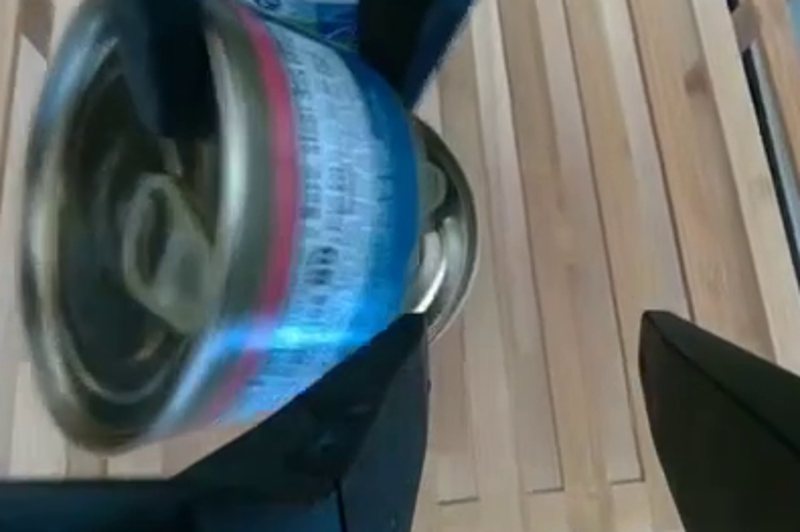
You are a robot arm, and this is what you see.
Prompt: Which way to the blue-and-red-labelled can at (235, 249) from the tool tip, left or right?
Response: Left

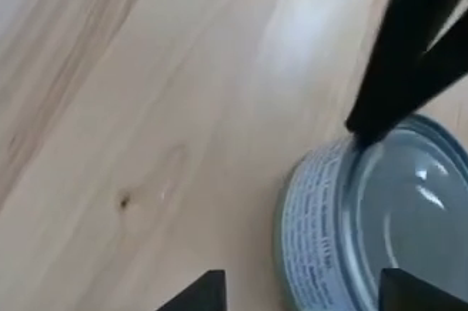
Prompt: Which way to the can at (384, 207) from the tool tip, left or right?
Response: Right

